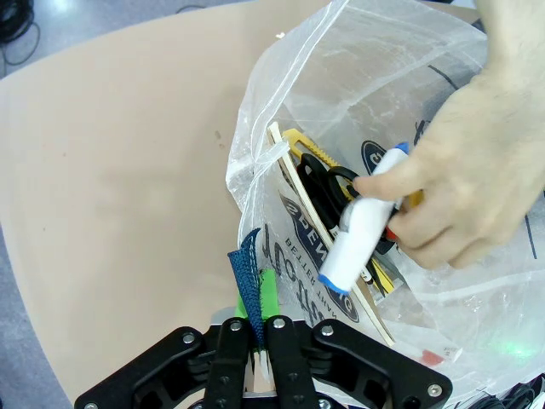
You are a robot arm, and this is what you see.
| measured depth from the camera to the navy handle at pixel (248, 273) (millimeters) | 124 |
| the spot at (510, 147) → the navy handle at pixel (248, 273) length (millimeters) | 153 |
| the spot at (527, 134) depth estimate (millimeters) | 125 |
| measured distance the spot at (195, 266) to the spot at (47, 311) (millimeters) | 221 |
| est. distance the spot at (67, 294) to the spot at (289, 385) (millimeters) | 365 |
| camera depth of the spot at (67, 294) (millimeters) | 320 |
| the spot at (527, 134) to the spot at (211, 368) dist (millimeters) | 187 |
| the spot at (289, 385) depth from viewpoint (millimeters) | 75 |
